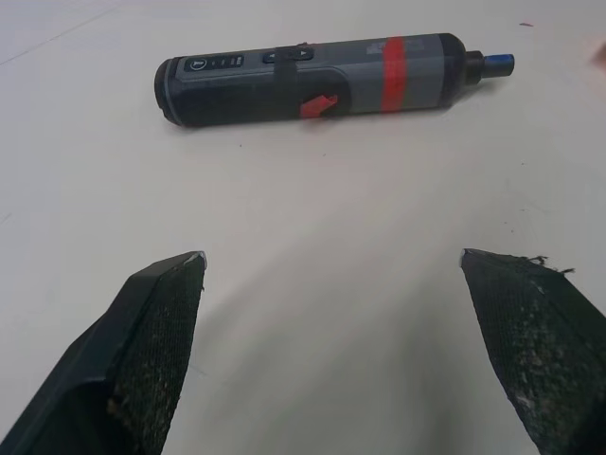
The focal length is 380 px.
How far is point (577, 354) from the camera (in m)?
0.061
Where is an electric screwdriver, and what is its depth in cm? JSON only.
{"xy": [399, 73], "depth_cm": 17.6}
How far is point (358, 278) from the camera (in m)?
0.150
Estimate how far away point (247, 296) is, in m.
0.151
